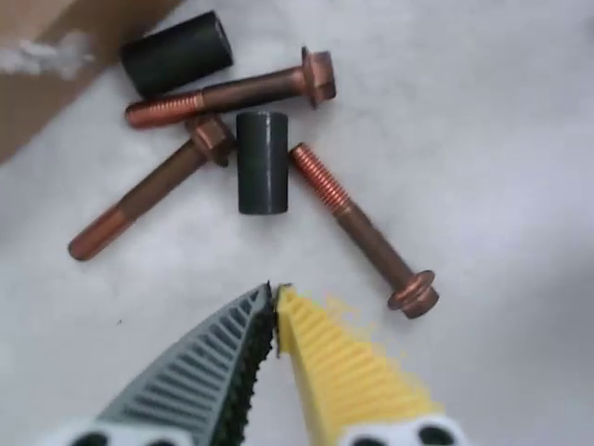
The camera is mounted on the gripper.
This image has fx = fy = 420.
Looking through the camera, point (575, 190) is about 15.3 centimeters away.
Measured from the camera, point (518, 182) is 15.4 centimeters away.
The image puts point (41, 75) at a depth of 11.8 centimeters.
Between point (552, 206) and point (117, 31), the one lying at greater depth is point (552, 206).
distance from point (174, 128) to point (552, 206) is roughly 14.2 centimeters
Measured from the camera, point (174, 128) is 15.6 centimeters away.
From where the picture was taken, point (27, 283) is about 16.4 centimeters away.
